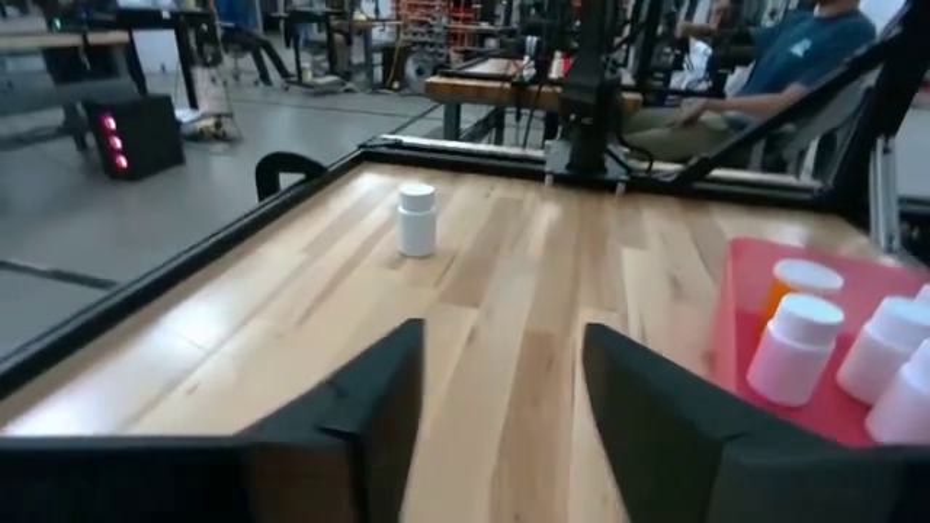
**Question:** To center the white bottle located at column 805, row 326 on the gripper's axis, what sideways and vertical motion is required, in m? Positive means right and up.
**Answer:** 0.206, -0.083

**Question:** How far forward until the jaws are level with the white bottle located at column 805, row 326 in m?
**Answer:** 0.173

